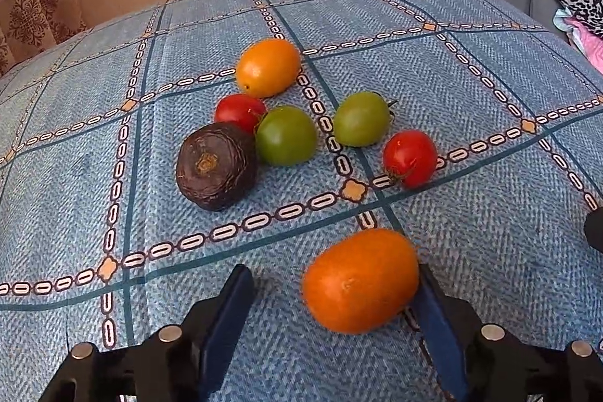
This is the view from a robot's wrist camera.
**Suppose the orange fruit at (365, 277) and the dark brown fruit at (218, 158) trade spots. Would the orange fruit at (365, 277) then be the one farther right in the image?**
no

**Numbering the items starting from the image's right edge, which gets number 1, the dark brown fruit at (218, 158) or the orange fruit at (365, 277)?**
the orange fruit

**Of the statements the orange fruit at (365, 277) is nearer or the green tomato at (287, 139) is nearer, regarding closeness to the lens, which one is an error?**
the green tomato is nearer

